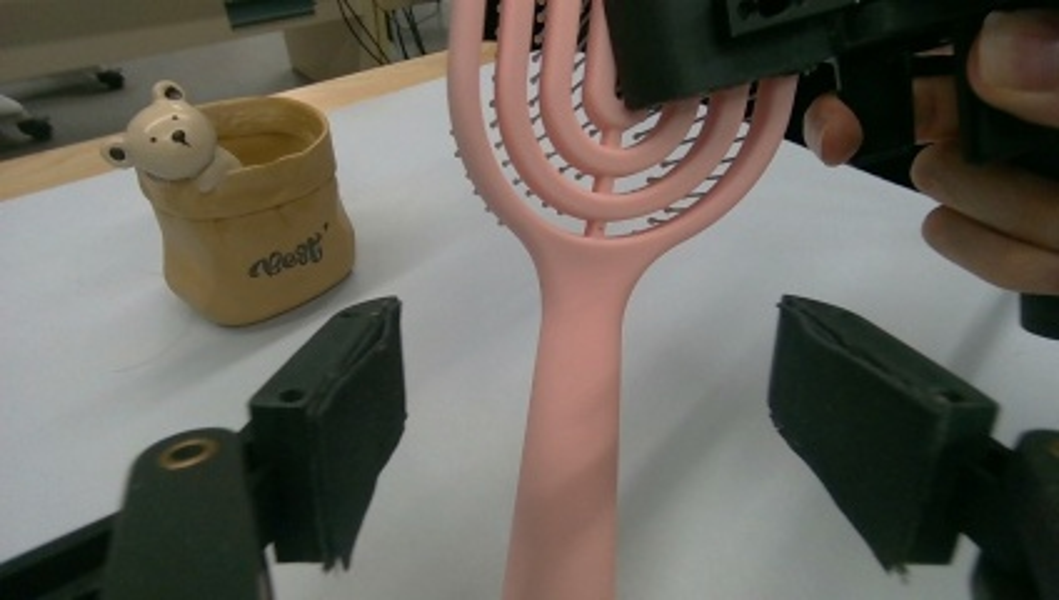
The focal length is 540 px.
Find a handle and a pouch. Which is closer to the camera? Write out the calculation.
Handle: at (575, 326), depth ~ 12.4 cm
Pouch: at (256, 213), depth ~ 21.8 cm
Depths: 12.4 < 21.8
Closer to the camera: handle
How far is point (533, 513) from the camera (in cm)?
12.3
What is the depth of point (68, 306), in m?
0.254
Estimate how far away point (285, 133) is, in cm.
26.0
